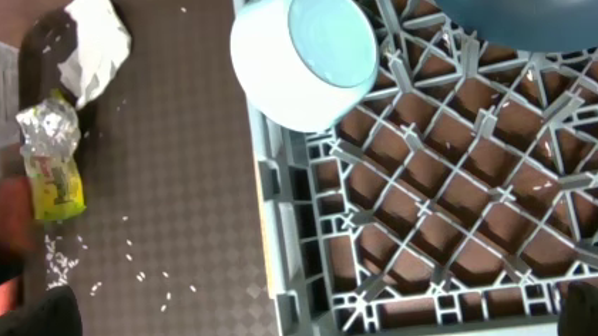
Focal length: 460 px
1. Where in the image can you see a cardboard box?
No cardboard box in this image.
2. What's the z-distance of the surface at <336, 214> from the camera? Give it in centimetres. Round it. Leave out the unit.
40
